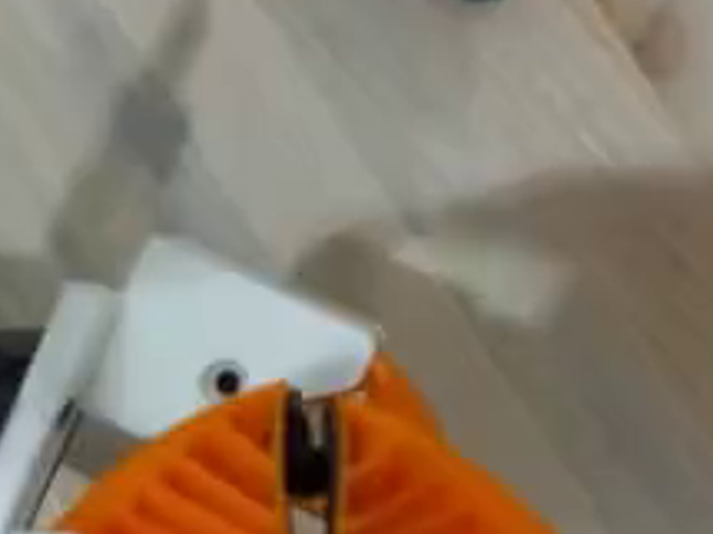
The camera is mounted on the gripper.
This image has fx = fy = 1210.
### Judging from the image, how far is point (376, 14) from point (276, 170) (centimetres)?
6.2

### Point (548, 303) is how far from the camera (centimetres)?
41.1

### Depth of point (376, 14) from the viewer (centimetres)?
41.8

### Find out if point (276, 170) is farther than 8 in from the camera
yep

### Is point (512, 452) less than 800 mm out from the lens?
yep

